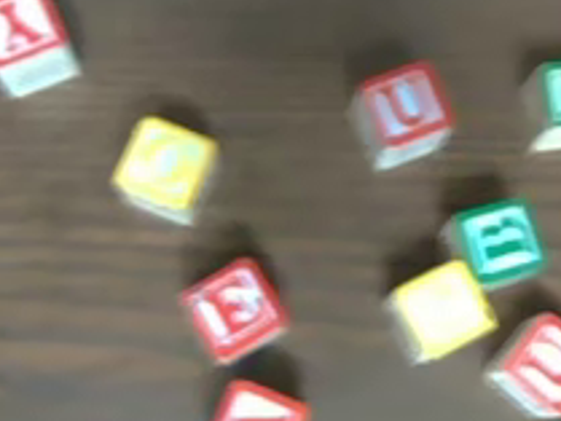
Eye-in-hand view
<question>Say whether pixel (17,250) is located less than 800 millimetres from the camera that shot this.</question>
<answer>yes</answer>
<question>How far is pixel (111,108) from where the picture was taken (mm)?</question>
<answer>I'd estimate 378 millimetres.</answer>
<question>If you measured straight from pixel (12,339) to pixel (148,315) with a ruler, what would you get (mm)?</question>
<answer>Roughly 54 millimetres in a straight line.</answer>
